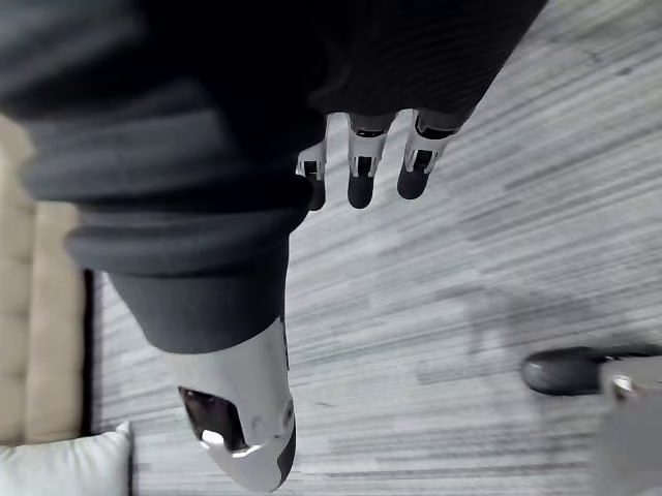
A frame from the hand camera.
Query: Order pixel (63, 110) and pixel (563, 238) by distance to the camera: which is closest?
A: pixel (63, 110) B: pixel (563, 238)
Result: A
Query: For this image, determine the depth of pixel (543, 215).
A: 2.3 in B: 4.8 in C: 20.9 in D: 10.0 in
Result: C
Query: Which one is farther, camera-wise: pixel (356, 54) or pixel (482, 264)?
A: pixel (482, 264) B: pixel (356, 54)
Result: A
